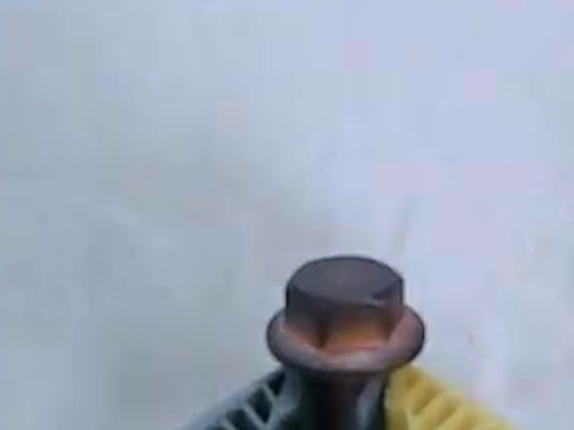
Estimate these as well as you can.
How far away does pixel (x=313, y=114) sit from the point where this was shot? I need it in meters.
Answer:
About 0.17 meters
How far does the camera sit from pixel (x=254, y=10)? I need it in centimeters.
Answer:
About 17 centimeters
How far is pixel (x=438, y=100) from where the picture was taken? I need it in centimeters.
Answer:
About 17 centimeters
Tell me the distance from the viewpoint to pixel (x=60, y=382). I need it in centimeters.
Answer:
About 17 centimeters
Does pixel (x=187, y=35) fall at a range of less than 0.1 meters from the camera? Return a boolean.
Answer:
False
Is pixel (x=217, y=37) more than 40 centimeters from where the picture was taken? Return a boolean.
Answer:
False
